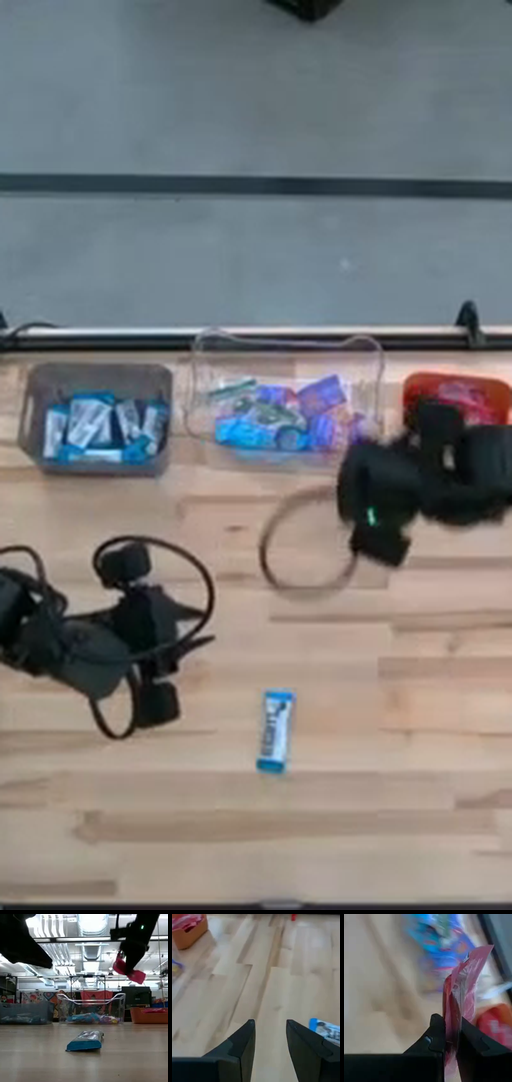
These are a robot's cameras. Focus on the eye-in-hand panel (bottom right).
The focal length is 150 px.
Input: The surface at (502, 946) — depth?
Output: About 34.1cm.
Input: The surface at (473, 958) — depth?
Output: About 8.8cm.
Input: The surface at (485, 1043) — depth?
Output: About 6.4cm.
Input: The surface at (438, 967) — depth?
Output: About 26.4cm.
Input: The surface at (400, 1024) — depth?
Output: About 25.7cm.
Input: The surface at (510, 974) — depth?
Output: About 34.7cm.
